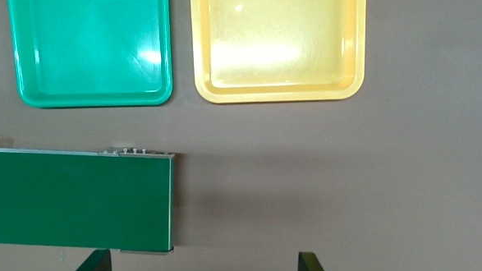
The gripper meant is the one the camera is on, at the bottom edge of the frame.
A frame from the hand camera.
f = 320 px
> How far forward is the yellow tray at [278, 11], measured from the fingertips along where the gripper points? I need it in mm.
371
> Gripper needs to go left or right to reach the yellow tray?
right
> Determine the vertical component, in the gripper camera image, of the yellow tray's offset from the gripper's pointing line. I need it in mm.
up: 232
